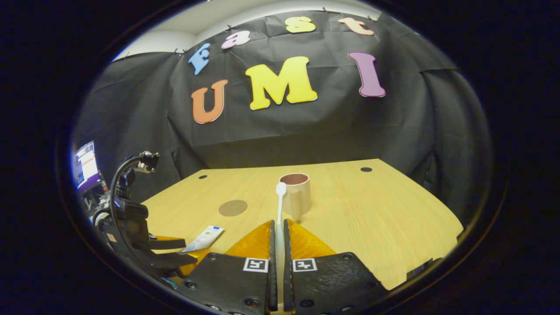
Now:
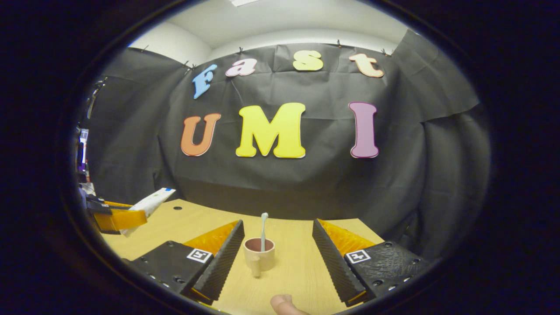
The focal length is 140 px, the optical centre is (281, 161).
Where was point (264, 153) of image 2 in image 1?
[278, 101]
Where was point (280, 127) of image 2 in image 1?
[288, 77]
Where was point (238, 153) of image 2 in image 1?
[252, 107]
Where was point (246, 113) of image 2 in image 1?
[253, 72]
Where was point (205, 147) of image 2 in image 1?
[219, 110]
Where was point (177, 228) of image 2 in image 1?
[205, 190]
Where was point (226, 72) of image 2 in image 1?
[222, 46]
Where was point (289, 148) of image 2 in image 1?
[301, 93]
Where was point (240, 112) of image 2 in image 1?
[247, 72]
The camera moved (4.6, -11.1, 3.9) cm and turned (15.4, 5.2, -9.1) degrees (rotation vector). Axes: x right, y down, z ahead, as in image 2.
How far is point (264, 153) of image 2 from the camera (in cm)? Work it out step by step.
Same point in image 1: (278, 101)
Lens distortion: too large to triangulate
Depth ≈ 67.8 cm
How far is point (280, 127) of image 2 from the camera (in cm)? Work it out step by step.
Same point in image 1: (288, 77)
Lens distortion: too large to triangulate
Depth ≈ 67.2 cm
